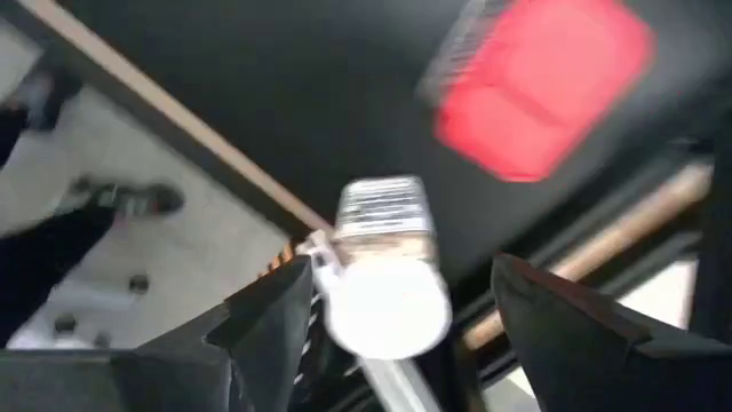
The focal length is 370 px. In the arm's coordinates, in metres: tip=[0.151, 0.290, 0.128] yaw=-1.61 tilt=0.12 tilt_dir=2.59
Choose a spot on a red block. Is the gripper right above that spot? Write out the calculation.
Red block: at (538, 85)
Going straight down, the gripper lands at: (400, 142)
Error right in the picture ~ 0.046 m
Error up in the picture ~ 0.046 m
Picture right, in the arm's axes = (cos(yaw), sin(yaw)) = (cos(-1.61), sin(-1.61)) = (-0.039, -0.999)
Picture up, in the arm's axes = (-sin(yaw), cos(yaw)) = (0.999, -0.039)
Move = error right * picture right + error up * picture up = 0.046 * (-0.039, -0.999) + 0.046 * (0.999, -0.039) = (0.044, -0.048) m
Goal = tip + move = (0.151, 0.290) + (0.044, -0.048) = (0.195, 0.242) m
Distance to move = sqrt(0.044**2 + (-0.048)**2) = 0.065 m
Lined up (within 0.02 m)? 0.065 >= 0.02, so no
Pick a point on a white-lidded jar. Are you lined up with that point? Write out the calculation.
White-lidded jar: at (383, 287)
Going straight down, the gripper lands at: (400, 142)
Error right in the picture ~ -0.006 m
Error up in the picture ~ -0.028 m
Picture right, in the arm's axes = (cos(yaw), sin(yaw)) = (cos(-1.61), sin(-1.61)) = (-0.039, -0.999)
Picture up, in the arm's axes = (-sin(yaw), cos(yaw)) = (0.999, -0.039)
Move = error right * picture right + error up * picture up = -0.006 * (-0.039, -0.999) + (-0.028) * (0.999, -0.039) = (-0.028, 0.007) m
Goal = tip + move = (0.151, 0.290) + (-0.028, 0.007) = (0.123, 0.297) m
Distance to move = sqrt((-0.028)**2 + 0.007**2) = 0.029 m
Lined up (within 0.02 m)? 0.029 >= 0.02, so no
